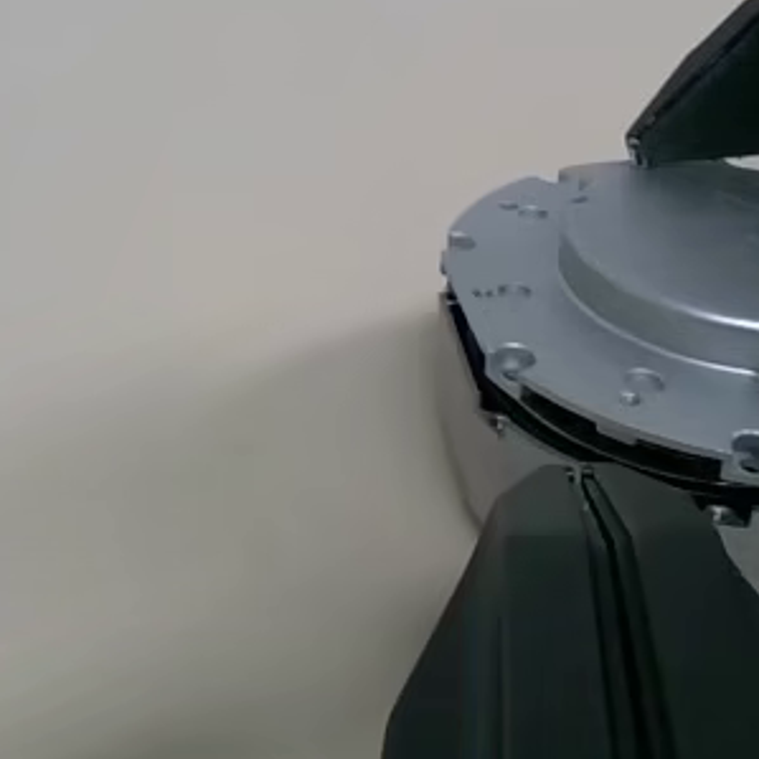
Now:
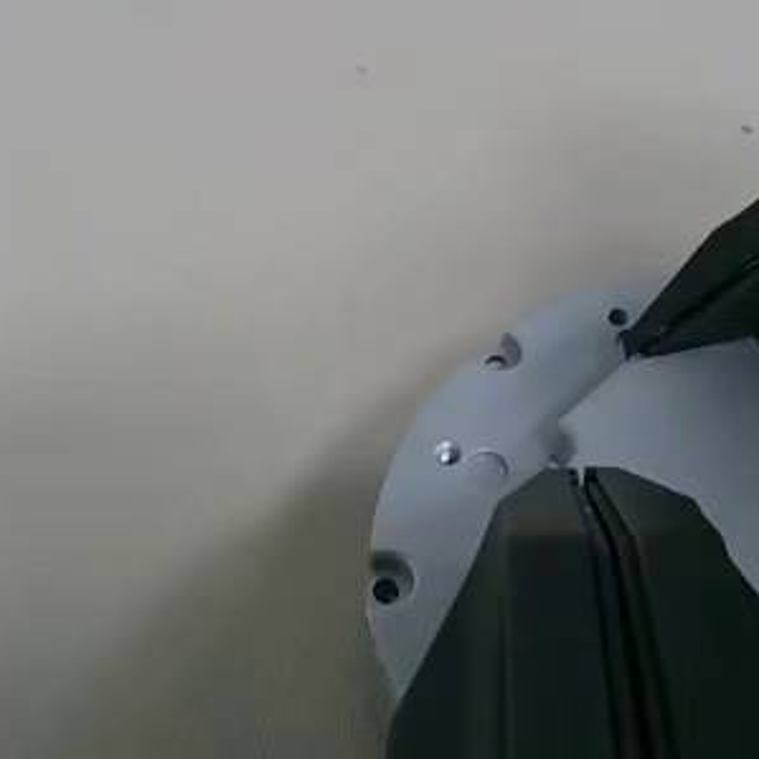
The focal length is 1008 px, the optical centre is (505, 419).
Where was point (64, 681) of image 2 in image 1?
[268, 386]
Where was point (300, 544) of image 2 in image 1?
[441, 345]
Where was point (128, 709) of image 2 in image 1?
[302, 404]
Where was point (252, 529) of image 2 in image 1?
[412, 333]
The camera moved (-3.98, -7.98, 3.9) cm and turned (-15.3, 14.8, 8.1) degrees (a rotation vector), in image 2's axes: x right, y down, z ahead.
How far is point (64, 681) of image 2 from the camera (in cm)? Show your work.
Match in image 1: (268, 386)
Lens distortion: small
With the camera's turn undone = (268, 386) rotated by (15.3, -14.8, -8.1) degrees = (-74, 149)
Shift in y = 149 − 681 = -532 px
Pixels from centre = 149 − 419 = -270 px
Depth = (focal length × move down − pixels from centre × move ahead) ÷ shift = (1008 × (-7.98) − (-270) × 3.9) ÷ (-532) = (-8043.84 − (-1053)) ÷ (-532) = -6990.84 ÷ (-532) = 13.1 cm
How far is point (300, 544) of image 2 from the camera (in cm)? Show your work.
Match in image 1: (441, 345)
Lens distortion: small
With the camera's turn undone = (441, 345) rotated by (15.3, -14.8, -8.1) degrees = (124, 80)
Shift in y = 80 − 544 = -464 px
Pixels from centre = 80 − 419 = -339 px
Depth = (focal length × move down − pixels from centre × move ahead) ÷ shift = (1008 × (-7.98) − (-339) × 3.9) ÷ (-464) = (-8043.84 − (-1322.1)) ÷ (-464) = -6721.74 ÷ (-464) = 14.5 cm
